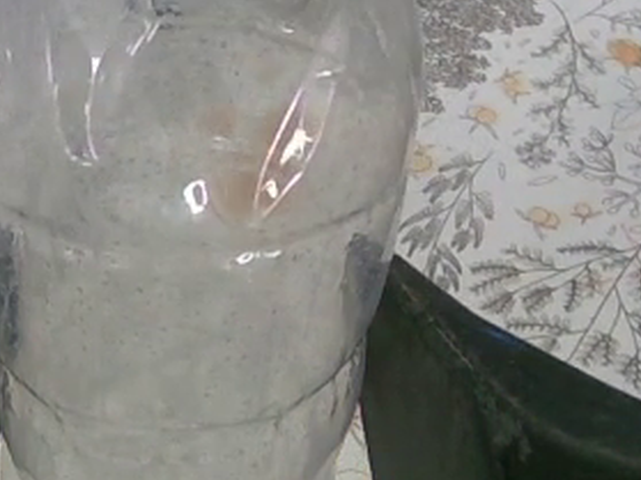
- Is point x=97, y=338 nearer the camera than point x=476, y=58 is? Return a boolean.
= true
- distance camera point x=416, y=311
In centimeters, please.
= 11.3
- Depth to point x=88, y=182, please. In centimeters, please.
= 9.1
- I need the actual distance from point x=476, y=58 to point x=416, y=311, not the on-screen one. In centimeters, please.
= 40.3
- Next: depth of point x=515, y=189 minus depth of point x=37, y=189. In centimeters, please.
= 34.5
- Tell me the distance from the viewpoint to point x=42, y=370. In centimeters, please.
= 10.5
